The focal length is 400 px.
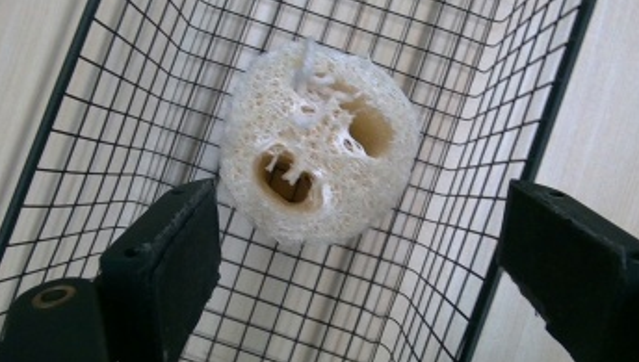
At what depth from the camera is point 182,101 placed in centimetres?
20.1

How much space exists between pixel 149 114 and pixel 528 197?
176mm

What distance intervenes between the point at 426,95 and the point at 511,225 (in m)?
0.120

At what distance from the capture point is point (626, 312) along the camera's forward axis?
6.5cm

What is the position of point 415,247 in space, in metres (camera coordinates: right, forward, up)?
(0.048, 0.200, -0.033)

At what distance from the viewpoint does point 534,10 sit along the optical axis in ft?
0.646

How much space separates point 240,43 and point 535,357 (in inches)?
8.46

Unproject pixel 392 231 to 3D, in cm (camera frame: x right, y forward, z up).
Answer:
(3.7, 20.0, -2.5)

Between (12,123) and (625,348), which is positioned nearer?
(625,348)

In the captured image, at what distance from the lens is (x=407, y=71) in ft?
0.659

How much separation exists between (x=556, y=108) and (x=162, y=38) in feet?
0.582

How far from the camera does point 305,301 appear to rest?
7.89 inches

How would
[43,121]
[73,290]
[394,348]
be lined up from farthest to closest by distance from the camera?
[394,348] → [43,121] → [73,290]

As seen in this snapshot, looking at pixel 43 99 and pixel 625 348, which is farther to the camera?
pixel 43 99

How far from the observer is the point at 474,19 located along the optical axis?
201 mm

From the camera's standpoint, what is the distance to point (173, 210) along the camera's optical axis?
0.080 metres

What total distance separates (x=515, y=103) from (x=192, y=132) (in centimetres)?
16.2

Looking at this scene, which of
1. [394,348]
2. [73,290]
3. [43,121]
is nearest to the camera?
[73,290]

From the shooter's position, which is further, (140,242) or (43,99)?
(43,99)

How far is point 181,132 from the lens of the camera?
199 mm

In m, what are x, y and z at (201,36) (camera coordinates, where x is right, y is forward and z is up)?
(-0.059, 0.201, 0.072)

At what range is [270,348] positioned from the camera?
0.200m

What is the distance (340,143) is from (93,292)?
77 mm
